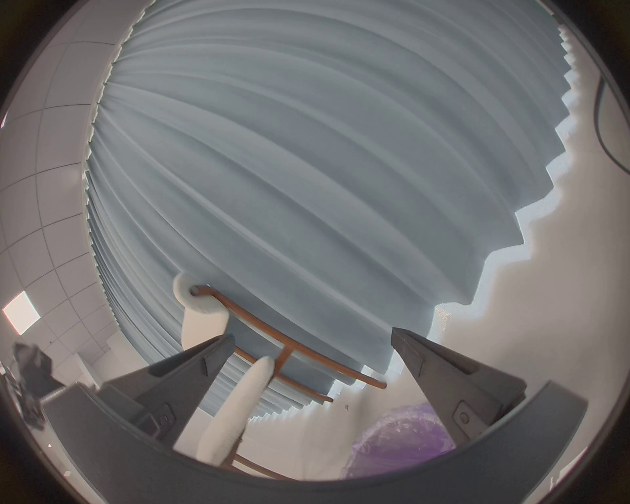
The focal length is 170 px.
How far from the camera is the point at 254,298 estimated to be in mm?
572

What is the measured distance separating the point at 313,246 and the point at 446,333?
1.704ft

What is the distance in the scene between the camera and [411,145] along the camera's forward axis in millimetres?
313

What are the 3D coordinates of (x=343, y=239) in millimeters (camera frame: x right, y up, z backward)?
(87, 39, -508)

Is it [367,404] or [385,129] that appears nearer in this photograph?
[385,129]

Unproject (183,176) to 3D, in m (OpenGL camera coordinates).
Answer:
(-0.476, 0.277, -0.490)

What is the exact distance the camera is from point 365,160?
406 millimetres

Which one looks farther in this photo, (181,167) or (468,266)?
(181,167)

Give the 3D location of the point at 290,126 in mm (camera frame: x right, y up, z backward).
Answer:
(-64, 335, -389)

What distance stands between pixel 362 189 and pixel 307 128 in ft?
0.72

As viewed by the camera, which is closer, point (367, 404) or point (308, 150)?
point (308, 150)

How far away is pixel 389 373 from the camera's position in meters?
0.53

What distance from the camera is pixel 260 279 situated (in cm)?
57.5

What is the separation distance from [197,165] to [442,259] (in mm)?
845

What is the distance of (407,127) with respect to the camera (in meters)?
0.31

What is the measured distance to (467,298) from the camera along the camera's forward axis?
1.298ft

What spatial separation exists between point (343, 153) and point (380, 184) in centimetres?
12.5

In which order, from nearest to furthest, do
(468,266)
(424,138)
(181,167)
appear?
(424,138)
(468,266)
(181,167)

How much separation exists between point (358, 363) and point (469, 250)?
52.8 centimetres

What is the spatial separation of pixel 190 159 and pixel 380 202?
2.198 feet

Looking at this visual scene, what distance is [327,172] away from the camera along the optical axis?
0.40 metres

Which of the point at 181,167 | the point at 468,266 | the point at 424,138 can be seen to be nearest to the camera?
the point at 424,138

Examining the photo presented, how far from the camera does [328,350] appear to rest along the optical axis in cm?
55.2
